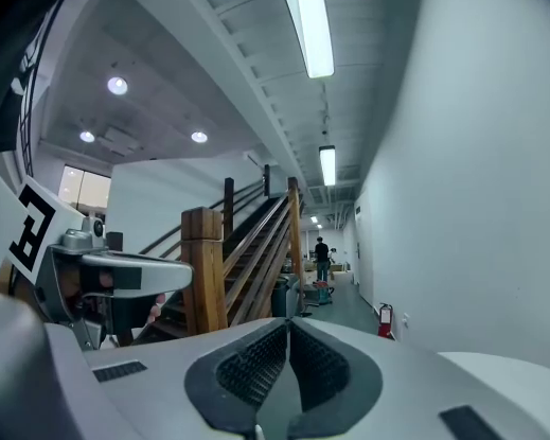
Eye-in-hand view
closer to viewer the point at (x=144, y=218) vs the point at (x=176, y=151) = point at (x=144, y=218)
the point at (x=293, y=286) camera range (meters) = 2.07
the point at (x=158, y=158) depth (meters) = 2.11
lens-to-point at (x=349, y=319) distance (meters) = 1.98
camera range to the point at (x=307, y=252) (meters) = 4.62
d(the point at (x=307, y=252), the point at (x=349, y=319)) (meters) = 2.69
